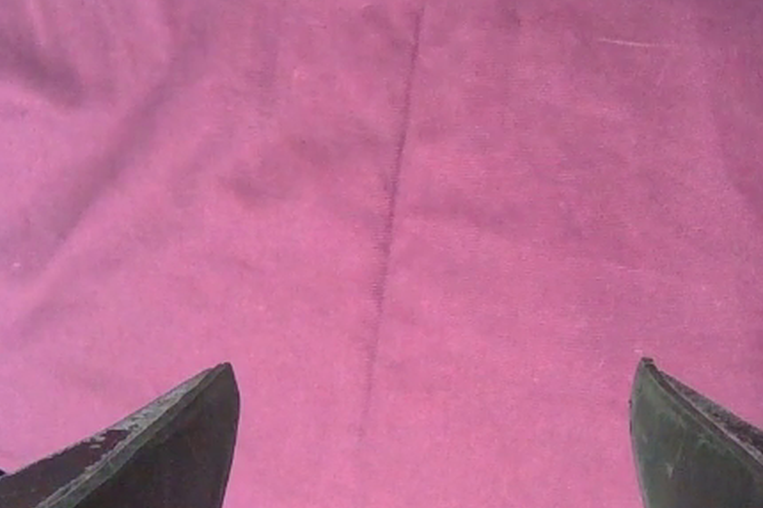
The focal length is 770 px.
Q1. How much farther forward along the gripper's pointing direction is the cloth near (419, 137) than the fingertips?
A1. 0.136 m ahead.

